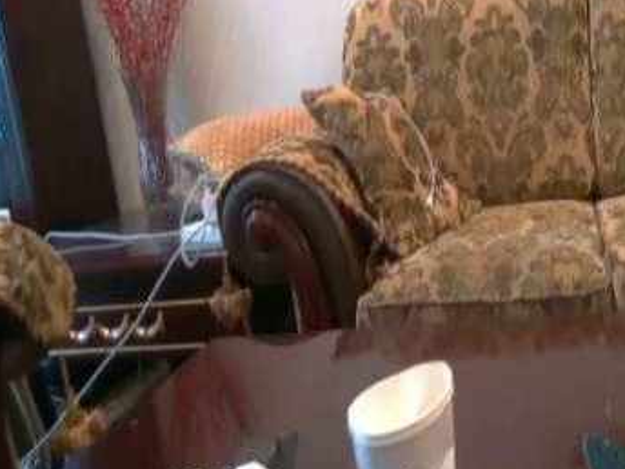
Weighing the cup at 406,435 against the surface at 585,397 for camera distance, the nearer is the cup at 406,435.
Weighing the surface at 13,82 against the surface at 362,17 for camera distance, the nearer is the surface at 362,17.
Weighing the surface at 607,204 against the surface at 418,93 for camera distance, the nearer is the surface at 607,204.
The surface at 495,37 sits 1.63 metres from the camera.
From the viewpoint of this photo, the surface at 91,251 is 1.76 metres away.
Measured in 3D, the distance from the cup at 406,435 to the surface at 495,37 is 1.45 metres.
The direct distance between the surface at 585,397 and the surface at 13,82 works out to 2.16 metres.
